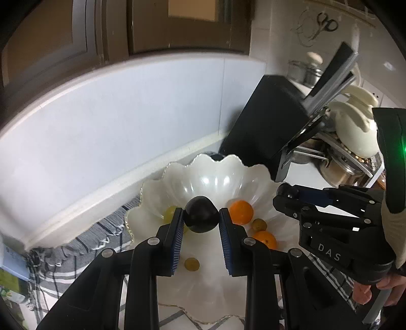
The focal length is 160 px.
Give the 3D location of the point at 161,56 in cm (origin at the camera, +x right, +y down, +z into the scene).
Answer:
(-7.0, -20.3, 21.3)

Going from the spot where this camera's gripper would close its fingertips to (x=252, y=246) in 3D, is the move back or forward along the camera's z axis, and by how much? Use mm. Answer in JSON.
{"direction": "back", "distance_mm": 59}

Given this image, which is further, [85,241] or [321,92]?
[85,241]

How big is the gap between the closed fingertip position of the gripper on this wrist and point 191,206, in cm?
1.6

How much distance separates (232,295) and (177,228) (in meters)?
0.189

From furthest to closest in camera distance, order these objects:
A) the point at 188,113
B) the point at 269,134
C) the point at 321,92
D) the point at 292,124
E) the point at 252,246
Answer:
the point at 188,113 > the point at 269,134 > the point at 292,124 > the point at 321,92 > the point at 252,246

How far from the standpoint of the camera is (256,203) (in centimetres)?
28.4

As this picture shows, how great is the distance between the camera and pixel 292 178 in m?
0.360

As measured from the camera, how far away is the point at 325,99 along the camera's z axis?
0.493ft

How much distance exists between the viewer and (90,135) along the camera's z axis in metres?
0.188

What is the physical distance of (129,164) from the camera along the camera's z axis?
0.896 ft

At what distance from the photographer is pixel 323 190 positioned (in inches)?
5.22

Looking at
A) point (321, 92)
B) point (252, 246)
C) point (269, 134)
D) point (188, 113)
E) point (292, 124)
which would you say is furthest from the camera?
point (188, 113)

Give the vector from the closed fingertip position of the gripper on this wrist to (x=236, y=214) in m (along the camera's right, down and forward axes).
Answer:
(0.060, 0.035, 0.121)

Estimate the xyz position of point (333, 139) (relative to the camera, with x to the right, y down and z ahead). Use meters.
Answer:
(0.335, -0.083, 0.282)

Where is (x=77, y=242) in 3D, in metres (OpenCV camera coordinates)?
(-0.243, 0.138, 0.212)

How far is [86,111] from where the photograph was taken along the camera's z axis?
0.537 feet

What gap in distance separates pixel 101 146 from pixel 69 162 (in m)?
0.062

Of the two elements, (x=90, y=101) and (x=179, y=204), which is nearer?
(x=90, y=101)

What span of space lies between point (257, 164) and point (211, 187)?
101mm

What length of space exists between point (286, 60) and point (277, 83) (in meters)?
0.311

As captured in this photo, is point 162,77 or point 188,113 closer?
point 162,77

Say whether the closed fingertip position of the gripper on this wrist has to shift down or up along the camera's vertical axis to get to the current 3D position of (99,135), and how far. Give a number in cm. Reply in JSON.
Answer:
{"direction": "up", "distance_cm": 9.3}

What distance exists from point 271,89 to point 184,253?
0.301 m

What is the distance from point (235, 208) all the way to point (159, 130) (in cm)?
19.5

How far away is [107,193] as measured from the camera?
259 millimetres

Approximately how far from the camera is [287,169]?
333 mm
